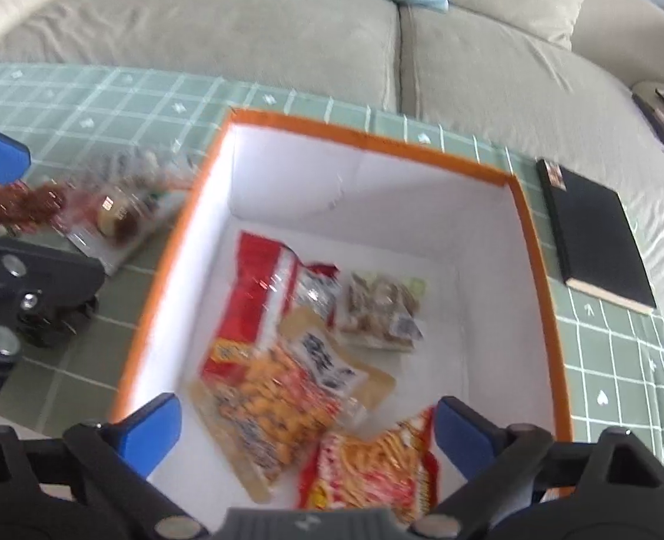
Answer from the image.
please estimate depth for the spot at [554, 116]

63.4 cm

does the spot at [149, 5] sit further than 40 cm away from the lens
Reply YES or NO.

YES

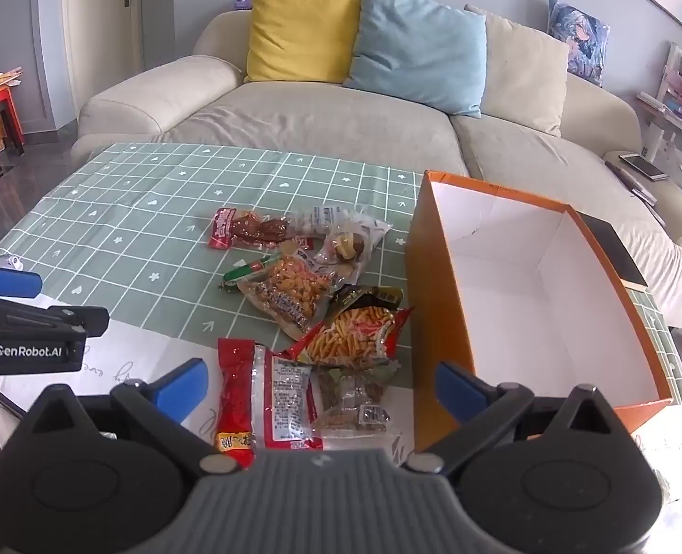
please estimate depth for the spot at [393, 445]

27.0 cm

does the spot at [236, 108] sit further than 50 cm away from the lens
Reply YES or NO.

YES

